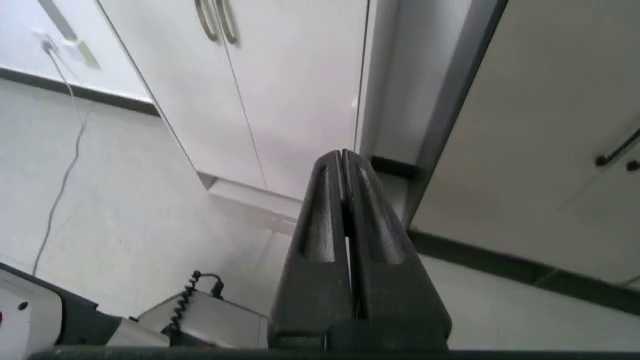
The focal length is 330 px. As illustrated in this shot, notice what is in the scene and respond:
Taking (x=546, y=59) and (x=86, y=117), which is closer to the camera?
(x=546, y=59)

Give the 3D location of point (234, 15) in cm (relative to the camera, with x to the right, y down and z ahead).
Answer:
(-15.0, -29.3, 58.5)

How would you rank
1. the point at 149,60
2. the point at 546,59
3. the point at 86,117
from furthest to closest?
the point at 86,117 → the point at 149,60 → the point at 546,59

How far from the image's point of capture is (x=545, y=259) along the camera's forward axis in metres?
0.948

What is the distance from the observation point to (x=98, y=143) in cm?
143.7

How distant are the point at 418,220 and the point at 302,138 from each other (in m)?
0.430

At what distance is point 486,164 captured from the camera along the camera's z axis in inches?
27.48

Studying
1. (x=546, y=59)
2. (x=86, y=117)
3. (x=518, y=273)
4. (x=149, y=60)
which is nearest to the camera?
(x=546, y=59)

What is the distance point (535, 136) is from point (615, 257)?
1.740 feet

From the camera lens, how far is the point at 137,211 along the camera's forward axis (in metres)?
1.255

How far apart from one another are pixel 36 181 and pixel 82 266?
480 mm

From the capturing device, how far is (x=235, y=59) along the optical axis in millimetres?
669

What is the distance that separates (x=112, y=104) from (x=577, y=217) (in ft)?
5.945

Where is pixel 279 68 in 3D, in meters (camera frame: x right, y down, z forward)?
(-0.076, -0.219, 0.651)

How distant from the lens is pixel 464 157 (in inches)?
27.46

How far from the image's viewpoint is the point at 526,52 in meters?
0.482

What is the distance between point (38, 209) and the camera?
50.38 inches

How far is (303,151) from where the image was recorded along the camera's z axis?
0.850m

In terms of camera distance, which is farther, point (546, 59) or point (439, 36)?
point (439, 36)

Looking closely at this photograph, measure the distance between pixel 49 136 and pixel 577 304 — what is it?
2178 mm

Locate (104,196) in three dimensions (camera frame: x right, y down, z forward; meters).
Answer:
(-0.853, 0.074, 1.297)

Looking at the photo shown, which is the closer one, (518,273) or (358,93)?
(358,93)

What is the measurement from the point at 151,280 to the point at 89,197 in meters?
0.469
